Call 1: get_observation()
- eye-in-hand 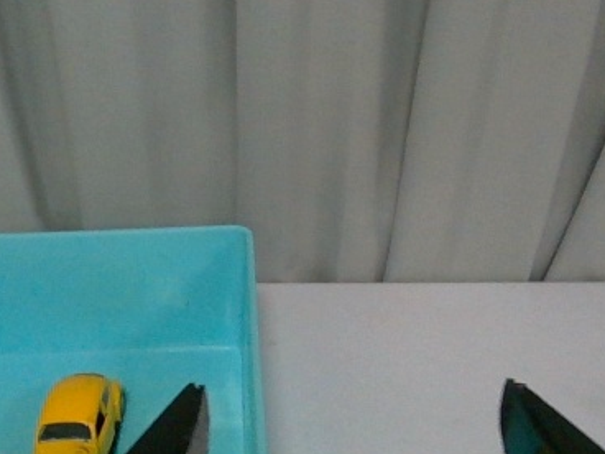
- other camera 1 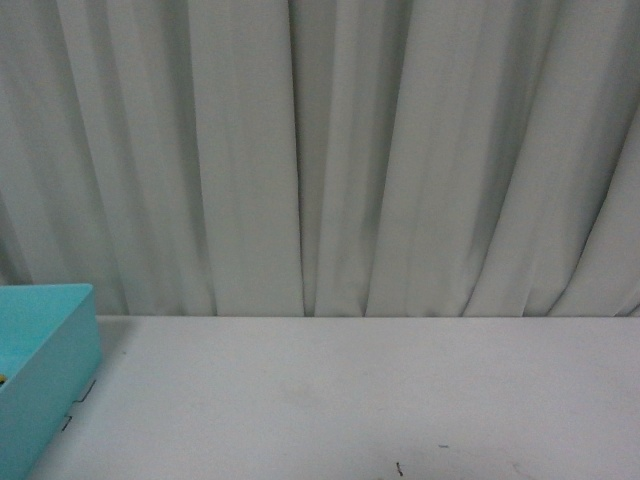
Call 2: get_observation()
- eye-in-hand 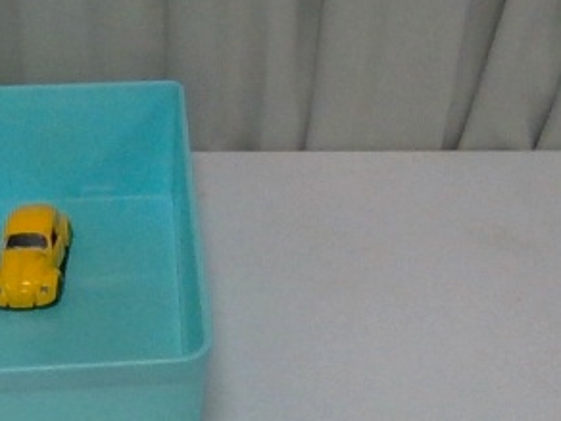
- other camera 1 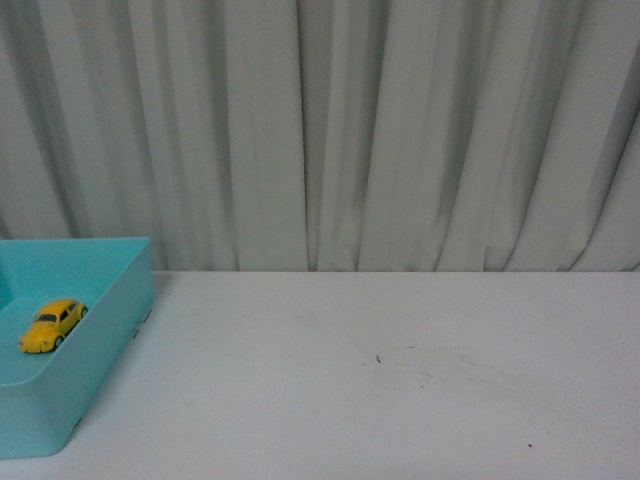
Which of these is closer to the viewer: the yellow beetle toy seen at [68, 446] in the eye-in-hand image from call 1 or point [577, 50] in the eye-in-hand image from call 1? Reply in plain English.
The yellow beetle toy seen at [68, 446] in the eye-in-hand image from call 1.
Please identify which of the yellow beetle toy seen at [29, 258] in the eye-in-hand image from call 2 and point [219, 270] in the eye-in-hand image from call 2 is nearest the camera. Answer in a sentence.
It looks like the yellow beetle toy seen at [29, 258] in the eye-in-hand image from call 2 is nearer.
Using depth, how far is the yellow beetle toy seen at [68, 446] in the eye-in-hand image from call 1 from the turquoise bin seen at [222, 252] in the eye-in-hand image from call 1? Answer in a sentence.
I get 0.163 meters.
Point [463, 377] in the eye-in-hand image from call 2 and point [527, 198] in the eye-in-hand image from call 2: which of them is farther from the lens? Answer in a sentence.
Point [527, 198] in the eye-in-hand image from call 2 lies farther out.
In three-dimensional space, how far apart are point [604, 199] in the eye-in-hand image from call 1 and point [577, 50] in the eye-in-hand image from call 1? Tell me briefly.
About 0.137 meters, straight-line.
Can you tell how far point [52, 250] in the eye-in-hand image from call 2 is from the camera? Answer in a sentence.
I'd estimate 0.498 meters.
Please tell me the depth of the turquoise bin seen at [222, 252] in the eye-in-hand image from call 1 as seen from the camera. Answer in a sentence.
It's 0.459 meters away.
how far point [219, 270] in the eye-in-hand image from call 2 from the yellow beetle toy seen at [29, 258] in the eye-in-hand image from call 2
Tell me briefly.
Just about 0.140 meters.
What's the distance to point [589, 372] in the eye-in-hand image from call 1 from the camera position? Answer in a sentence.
It's about 0.493 meters away.
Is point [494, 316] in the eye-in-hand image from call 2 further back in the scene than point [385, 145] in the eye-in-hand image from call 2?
no
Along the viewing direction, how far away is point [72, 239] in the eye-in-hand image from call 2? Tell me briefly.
0.557 meters, roughly.
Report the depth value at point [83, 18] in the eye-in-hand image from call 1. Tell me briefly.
Maybe 0.432 meters.
